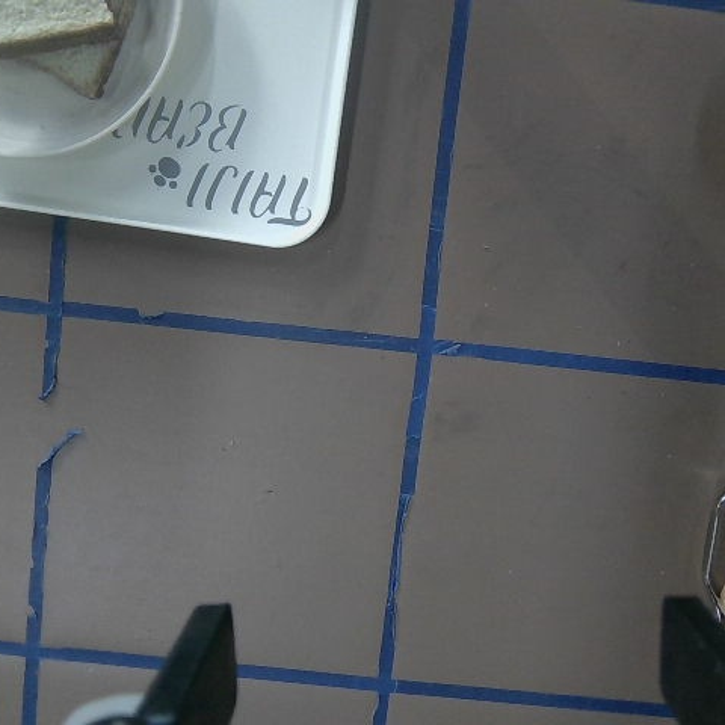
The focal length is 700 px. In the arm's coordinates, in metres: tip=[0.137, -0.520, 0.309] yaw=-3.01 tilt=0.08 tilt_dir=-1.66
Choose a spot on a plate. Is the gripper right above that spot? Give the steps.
Plate: at (3, 106)
Going straight down, the gripper lands at: (403, 432)
Error right in the image ≈ -0.252 m
Error up in the image ≈ 0.217 m
Image right, in the arm's axes = (cos(yaw), sin(yaw)) = (cos(-3.01), sin(-3.01)) = (-0.991, -0.131)
Image up, in the arm's axes = (-sin(yaw), cos(yaw)) = (0.131, -0.991)
Move = error right * image right + error up * image up = -0.252 * (-0.991, -0.131) + 0.217 * (0.131, -0.991) = (0.278, -0.182) m
Target = tip + move = (0.137, -0.520) + (0.278, -0.182) = (0.415, -0.702) m
Length of the move = sqrt(0.278^2 + (-0.182)^2) = 0.332 m
Lined up (within 0.02 m)? 0.332 >= 0.02, so no
